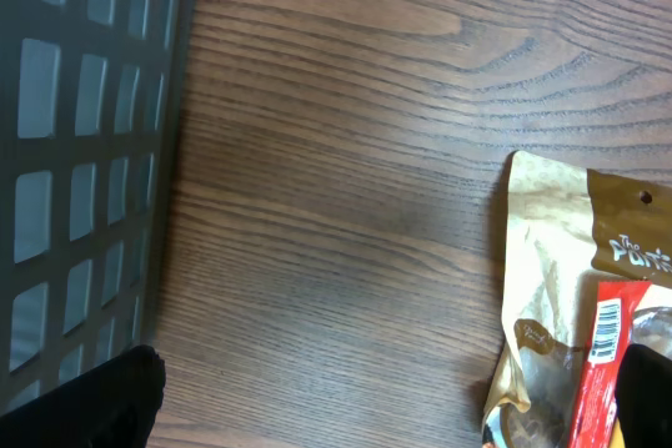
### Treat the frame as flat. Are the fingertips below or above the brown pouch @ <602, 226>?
The fingertips appear below the brown pouch @ <602, 226> in the frame.

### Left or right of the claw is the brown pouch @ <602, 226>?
Going by the photo, right.

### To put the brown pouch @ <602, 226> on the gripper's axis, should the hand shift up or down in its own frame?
To aim directly at the brown pouch @ <602, 226>, the end effector must shift, in its own frame, down.

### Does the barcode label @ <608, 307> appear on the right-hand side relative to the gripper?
Yes.

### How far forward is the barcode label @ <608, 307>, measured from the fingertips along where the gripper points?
0.089 meters from the fingertips.

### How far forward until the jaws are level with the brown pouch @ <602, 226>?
0.119 meters ahead.

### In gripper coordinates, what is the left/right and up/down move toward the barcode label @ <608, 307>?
It's 0.112 meters to the right and 0.050 meters down.

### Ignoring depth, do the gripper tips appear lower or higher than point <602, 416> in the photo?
In the photo, the gripper tips appear higher than point <602, 416>.

